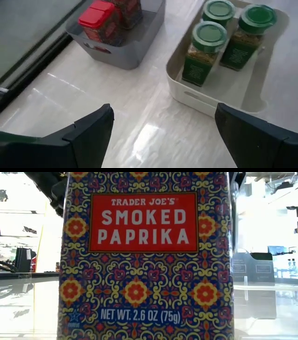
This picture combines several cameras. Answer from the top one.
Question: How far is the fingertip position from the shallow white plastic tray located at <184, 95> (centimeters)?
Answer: 12.7

